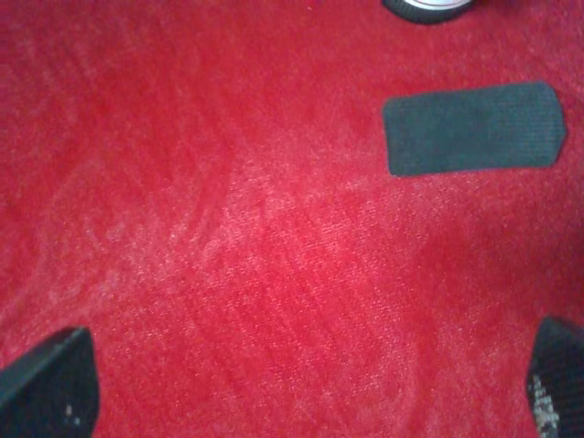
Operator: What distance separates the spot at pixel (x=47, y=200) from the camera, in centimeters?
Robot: 39.2 centimeters.
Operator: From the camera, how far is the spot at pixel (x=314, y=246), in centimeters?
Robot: 38.9 centimeters.
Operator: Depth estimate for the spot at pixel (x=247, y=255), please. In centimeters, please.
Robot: 39.0 centimeters.
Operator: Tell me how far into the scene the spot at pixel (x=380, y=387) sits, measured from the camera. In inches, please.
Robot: 15.4 inches.
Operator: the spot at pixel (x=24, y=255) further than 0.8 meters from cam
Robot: No.
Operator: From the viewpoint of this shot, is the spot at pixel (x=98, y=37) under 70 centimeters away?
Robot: Yes.
